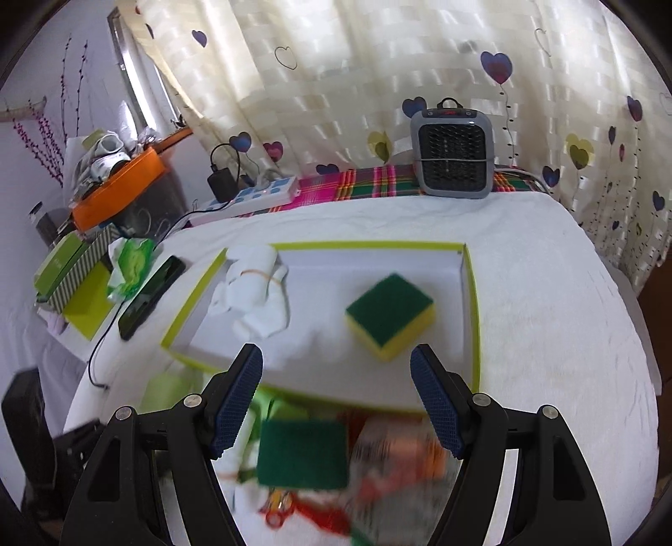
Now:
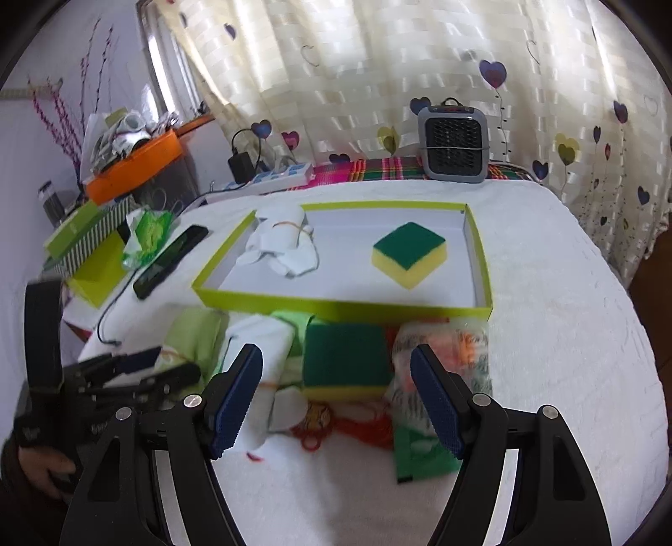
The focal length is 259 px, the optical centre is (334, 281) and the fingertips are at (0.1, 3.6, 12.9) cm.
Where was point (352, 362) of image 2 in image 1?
[307, 465]
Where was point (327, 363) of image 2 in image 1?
[282, 464]
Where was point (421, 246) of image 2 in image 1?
[401, 313]
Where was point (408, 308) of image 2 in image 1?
[375, 406]
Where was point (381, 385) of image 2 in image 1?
[335, 488]
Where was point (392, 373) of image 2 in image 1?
[348, 478]
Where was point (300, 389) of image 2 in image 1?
[257, 483]
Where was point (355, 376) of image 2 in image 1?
[310, 479]
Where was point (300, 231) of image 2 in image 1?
[269, 280]
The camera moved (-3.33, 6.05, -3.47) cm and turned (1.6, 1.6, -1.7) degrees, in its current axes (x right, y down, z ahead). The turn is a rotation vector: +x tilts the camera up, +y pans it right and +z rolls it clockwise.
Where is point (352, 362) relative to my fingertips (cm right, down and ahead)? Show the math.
In image 1: (307, 465)
Lens distortion: too large to triangulate
Depth by eye ≈ 15.4 cm
Right of the camera ≈ 1.1 cm
Down from the camera ≈ 5.0 cm
Offset = (right, down, depth) - fingertips = (1.1, 5.0, 15.4) - (0.1, 3.6, 12.9) = (1.0, 1.4, 2.5) cm
Would the fingertips close on that exact spot? no
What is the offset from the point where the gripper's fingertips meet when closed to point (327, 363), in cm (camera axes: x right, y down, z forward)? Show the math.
In image 1: (282, 464)
Lens distortion: too large to triangulate
Depth by eye ≈ 15.4 cm
Right of the camera = (x - centre x) × depth / focal length = (327 - 334) × 15.4 / 259 = -0.4 cm
Down from the camera = (y - centre y) × depth / focal length = (363 - 281) × 15.4 / 259 = 4.9 cm
Offset = (right, down, depth) - fingertips = (-0.4, 4.9, 15.4) - (0.1, 3.6, 12.9) = (-0.5, 1.3, 2.5) cm
Would the fingertips close on that exact spot? no
